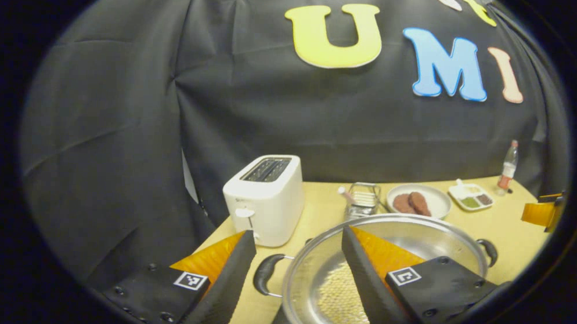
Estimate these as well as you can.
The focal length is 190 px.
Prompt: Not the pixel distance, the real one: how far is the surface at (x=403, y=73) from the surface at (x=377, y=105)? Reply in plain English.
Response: That's roughly 17.7 centimetres.

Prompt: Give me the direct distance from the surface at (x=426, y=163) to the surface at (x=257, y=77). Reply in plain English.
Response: About 74.9 centimetres, straight-line.

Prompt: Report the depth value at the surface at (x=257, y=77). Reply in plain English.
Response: Roughly 61.1 centimetres.

